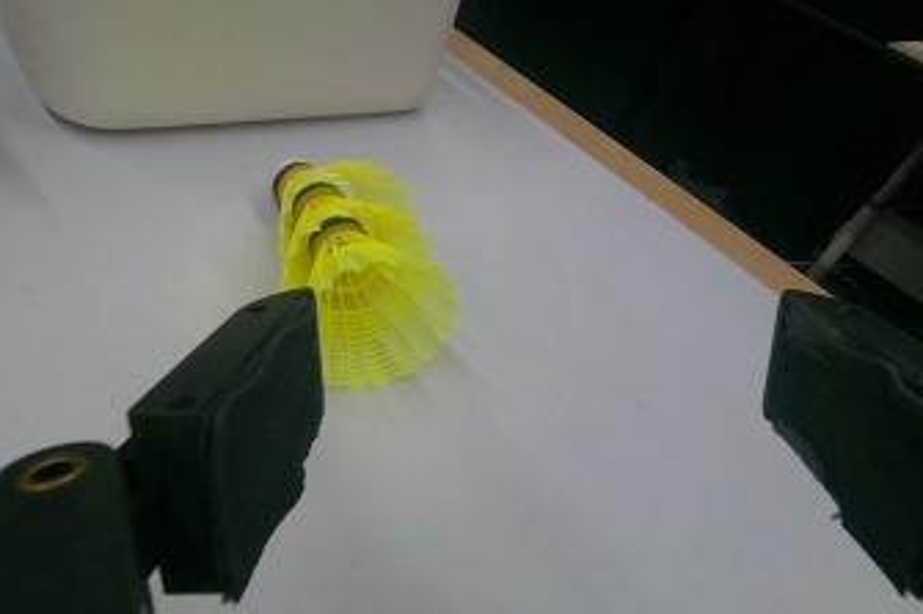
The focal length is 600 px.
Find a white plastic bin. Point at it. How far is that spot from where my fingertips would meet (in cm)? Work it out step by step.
Where the fingertips would meet: pixel (539, 318), depth ≈ 11.2 cm
White plastic bin: pixel (166, 39), depth ≈ 29.5 cm
Forward = object depth − fingertip depth = 29.5 − 11.2 = 18.3 cm
Right of the fingertips ≈ -17.0 cm
Down from the fingertips ≈ -12.7 cm
Total distance = √(forward² + right² + down²) = √(18.3² + (-17.0)² + (-12.7)²) = 28.0 cm
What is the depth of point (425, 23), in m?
0.383
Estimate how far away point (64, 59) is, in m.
0.281
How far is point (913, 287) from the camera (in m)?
1.478
